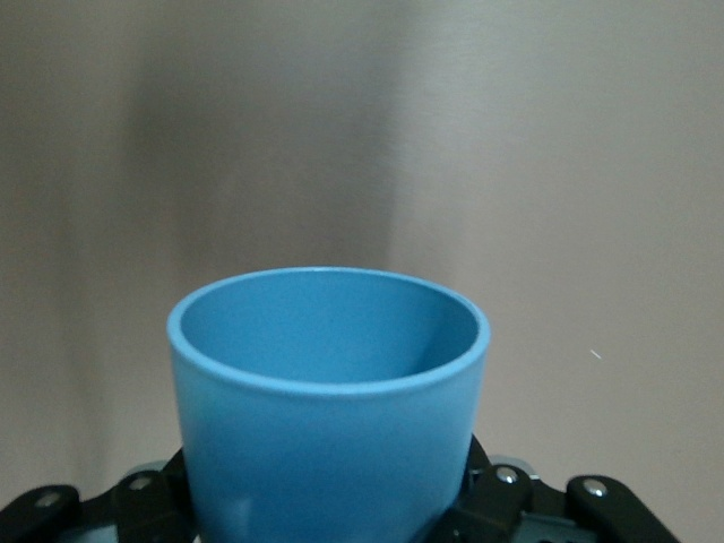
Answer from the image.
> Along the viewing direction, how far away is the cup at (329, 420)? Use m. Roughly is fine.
0.08 m
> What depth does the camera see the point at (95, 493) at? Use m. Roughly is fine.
0.20 m
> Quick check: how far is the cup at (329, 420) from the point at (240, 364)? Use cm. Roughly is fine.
6 cm
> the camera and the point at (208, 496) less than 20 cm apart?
yes
